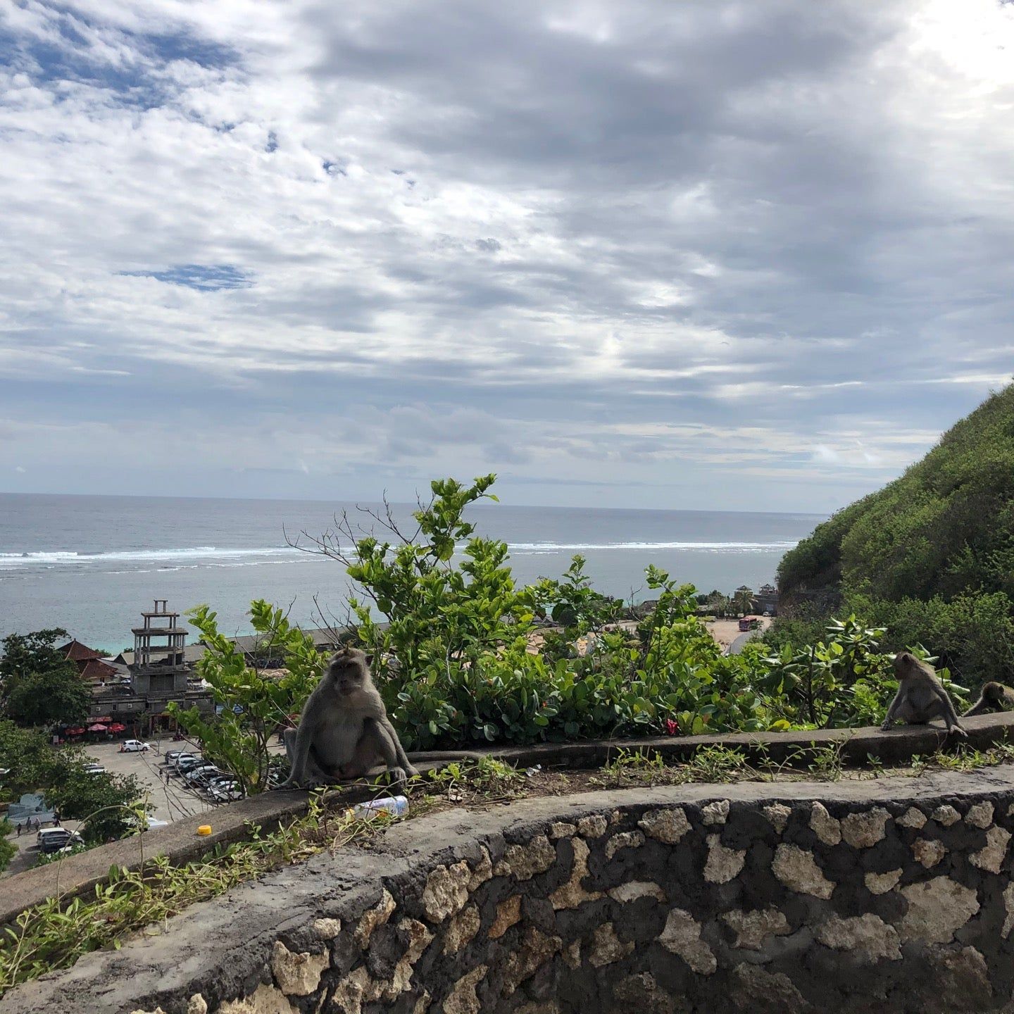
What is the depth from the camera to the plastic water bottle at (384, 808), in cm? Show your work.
Edges: (351, 809), (409, 806)
Actual size across the line of sight ≈ 24.1 cm
Size in pixels = √((409 - 351)² + (809 - 806)²) = 58 px
Focal length ≈ 890 px
Depth = focal length × actual size / size in pixels = 890 × 24.1 / 58 = 369.8 cm
